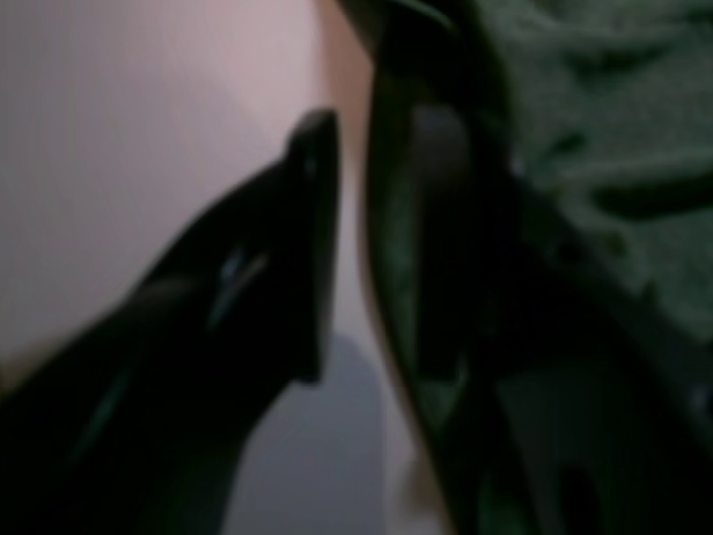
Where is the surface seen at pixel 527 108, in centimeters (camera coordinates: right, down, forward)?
(4.2, -3.9, 15.1)

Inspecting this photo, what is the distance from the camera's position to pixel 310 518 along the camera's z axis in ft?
0.398

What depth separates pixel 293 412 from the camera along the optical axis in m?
0.127

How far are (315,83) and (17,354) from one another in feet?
0.284

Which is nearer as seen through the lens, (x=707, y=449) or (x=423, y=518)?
(x=707, y=449)

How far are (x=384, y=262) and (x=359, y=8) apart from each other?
0.239ft

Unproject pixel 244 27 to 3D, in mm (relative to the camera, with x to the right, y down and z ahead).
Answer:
(-27, -59, 153)

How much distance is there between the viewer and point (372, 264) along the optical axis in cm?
14.1

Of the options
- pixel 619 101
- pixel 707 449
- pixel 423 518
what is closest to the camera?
pixel 707 449

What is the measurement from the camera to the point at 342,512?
0.123 meters

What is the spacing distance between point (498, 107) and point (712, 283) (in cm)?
7.5

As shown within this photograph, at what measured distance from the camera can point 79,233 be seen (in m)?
0.126

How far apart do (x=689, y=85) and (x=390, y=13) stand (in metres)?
0.097

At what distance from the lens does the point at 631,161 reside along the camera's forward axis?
16.5 cm

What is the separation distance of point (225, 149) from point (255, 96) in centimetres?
1.6

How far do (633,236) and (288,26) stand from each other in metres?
0.104

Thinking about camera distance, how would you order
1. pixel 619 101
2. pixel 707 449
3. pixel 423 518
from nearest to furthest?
pixel 707 449 → pixel 423 518 → pixel 619 101

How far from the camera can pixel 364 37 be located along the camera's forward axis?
16.2cm

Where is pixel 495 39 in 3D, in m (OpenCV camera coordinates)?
(0.035, -0.057, 0.153)

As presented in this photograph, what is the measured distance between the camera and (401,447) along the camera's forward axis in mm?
131

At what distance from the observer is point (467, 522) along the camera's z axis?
12.9 centimetres

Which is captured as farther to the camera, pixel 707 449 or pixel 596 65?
pixel 596 65
